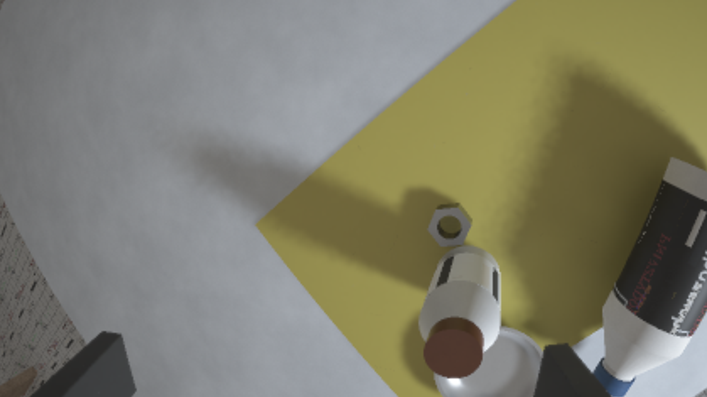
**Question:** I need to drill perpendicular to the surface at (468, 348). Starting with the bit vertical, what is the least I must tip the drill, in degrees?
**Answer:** 1

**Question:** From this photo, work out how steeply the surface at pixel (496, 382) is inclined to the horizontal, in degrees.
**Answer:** 2

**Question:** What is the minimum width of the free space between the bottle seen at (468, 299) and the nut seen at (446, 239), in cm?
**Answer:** 0.5

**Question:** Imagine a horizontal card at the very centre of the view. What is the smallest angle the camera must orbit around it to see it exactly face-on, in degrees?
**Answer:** 22

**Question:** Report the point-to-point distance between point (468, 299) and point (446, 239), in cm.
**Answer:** 6.8

